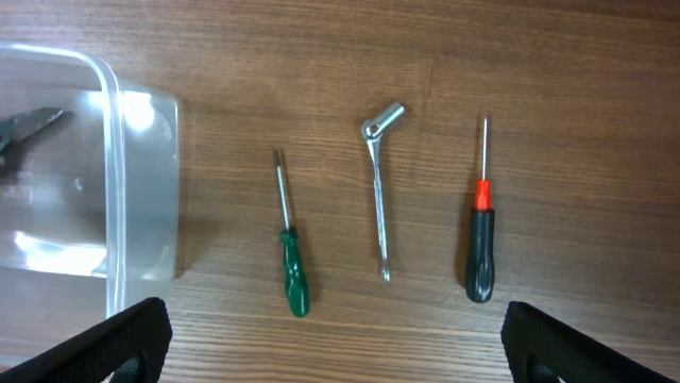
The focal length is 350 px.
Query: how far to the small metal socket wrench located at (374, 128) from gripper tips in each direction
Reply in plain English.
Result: 0.028 metres to the right, 0.004 metres up and 0.191 metres forward, gripper frame.
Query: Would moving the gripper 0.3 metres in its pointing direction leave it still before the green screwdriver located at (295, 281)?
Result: No
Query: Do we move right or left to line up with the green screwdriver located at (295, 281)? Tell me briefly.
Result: Left.
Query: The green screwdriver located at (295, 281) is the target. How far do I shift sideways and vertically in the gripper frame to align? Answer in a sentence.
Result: Move the gripper 0.034 metres to the left and 0.111 metres down.
